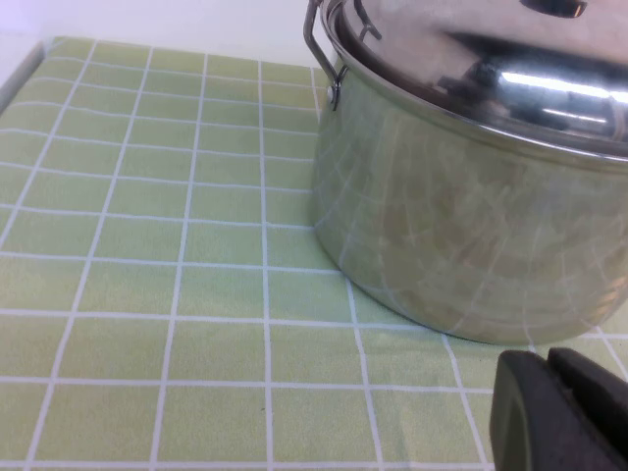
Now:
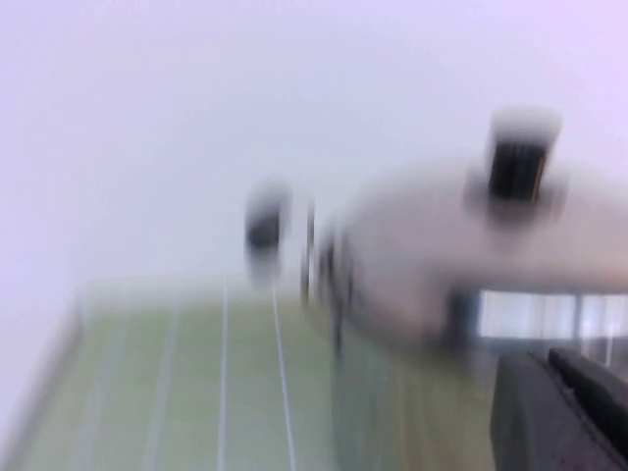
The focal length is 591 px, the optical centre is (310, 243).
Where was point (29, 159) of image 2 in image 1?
out of view
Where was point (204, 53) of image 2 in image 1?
out of view
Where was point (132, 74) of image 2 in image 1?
out of view
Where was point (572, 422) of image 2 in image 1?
on the gripper
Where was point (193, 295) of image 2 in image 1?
[173, 60]
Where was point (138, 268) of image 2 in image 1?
[114, 16]
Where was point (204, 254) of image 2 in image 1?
[190, 13]
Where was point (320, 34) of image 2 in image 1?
out of view
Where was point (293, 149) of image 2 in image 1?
out of view
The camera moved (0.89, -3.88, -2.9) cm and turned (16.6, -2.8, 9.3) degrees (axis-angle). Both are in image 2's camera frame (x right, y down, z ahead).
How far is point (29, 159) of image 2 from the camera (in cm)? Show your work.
Match in image 1: out of view, so can't triangulate
Estimated depth ≈ 53.9 cm
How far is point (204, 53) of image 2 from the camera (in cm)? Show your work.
Match in image 1: out of view, so can't triangulate
Estimated depth ≈ 52.4 cm
